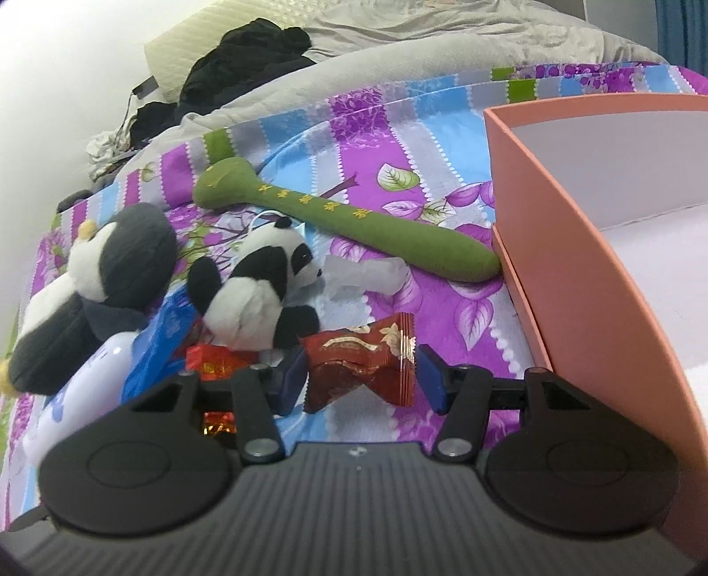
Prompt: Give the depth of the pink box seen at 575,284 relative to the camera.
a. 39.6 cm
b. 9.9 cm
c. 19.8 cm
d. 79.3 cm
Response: b

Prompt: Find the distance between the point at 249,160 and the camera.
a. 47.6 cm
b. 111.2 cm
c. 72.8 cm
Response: a

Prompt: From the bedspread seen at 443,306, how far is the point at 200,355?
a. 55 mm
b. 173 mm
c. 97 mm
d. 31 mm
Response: b

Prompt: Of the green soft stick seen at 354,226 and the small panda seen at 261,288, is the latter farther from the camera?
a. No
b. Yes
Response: a

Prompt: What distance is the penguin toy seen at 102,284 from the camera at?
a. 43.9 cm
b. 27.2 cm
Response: b

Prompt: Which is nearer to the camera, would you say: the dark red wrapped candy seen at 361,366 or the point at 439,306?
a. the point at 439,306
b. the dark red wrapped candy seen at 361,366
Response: b

